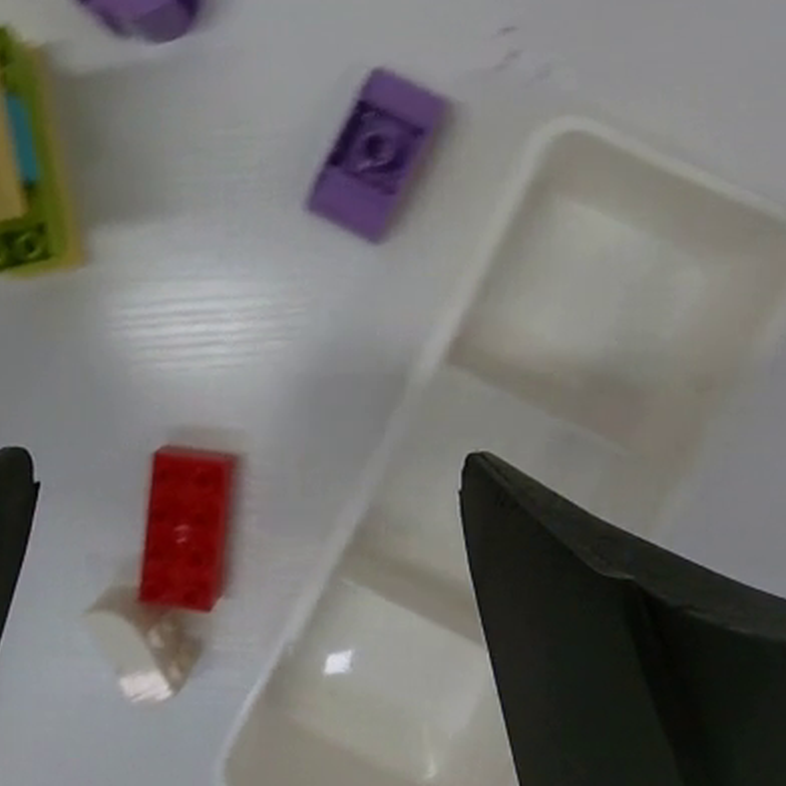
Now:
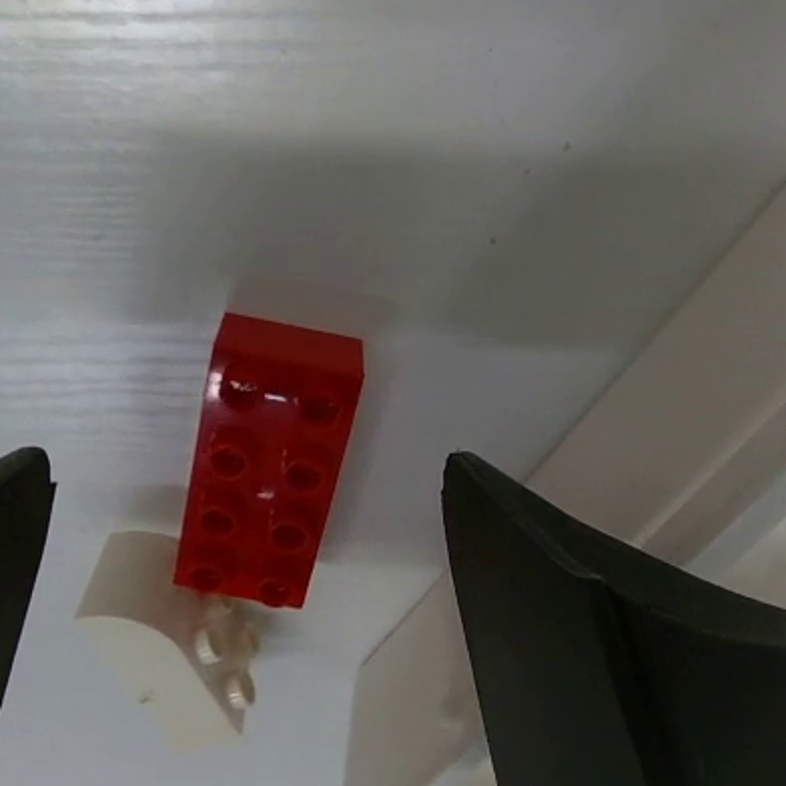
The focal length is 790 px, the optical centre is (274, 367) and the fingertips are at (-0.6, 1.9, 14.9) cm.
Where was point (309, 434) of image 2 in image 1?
[200, 494]
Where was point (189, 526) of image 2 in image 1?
[143, 563]
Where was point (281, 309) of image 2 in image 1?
[191, 440]
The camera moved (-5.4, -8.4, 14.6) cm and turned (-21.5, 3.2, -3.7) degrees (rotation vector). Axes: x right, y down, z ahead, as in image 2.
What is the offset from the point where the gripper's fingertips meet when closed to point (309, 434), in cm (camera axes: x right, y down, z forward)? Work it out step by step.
Match in image 1: (200, 494)
Lens distortion: small
With the camera's turn undone = (200, 494) rotated by (21.5, -3.2, 3.7) degrees = (155, 187)
Disparity in y = 187 - 434 = -247 px
Pixels from centre = 187 - 367 = -180 px
Depth = (focal length * move down - pixels from centre * move ahead) / disparity = (790 * (-8.4) - (-180) * 14.6) / (-247) = (-6636 - (-2628)) / (-247) = -4008 / (-247) = 16.2 cm
Right of the camera = (x - centre x) * depth / focal length = (309 - 274) * 16.2 / 790 = 0.7 cm
Down from the camera = (y - centre y) * depth / focal length = (434 - 367) * 16.2 / 790 = 1.4 cm
Offset = (right, down, depth) - fingertips = (0.7, 1.4, 16.2) - (-0.6, 1.9, 14.9) = (1.3, -0.5, 1.3) cm
Between the fingers? maybe
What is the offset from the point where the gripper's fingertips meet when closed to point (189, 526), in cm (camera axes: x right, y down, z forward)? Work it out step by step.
Match in image 1: (143, 563)
Lens distortion: small
With the camera's turn undone = (143, 563) rotated by (21.5, -3.2, 3.7) degrees = (97, 252)
Disparity in y = 252 - 526 = -274 px
Pixels from centre = 252 - 367 = -115 px
Depth = (focal length * move down - pixels from centre * move ahead) / disparity = (790 * (-8.4) - (-115) * 14.6) / (-274) = (-6636 - (-1679)) / (-274) = -4957 / (-274) = 18.1 cm
Right of the camera = (x - centre x) * depth / focal length = (189 - 274) * 18.1 / 790 = -1.9 cm
Down from the camera = (y - centre y) * depth / focal length = (526 - 367) * 18.1 / 790 = 3.6 cm
Offset = (right, down, depth) - fingertips = (-1.9, 3.6, 18.1) - (-0.6, 1.9, 14.9) = (-1.3, 1.7, 3.2) cm
Between the fingers? no
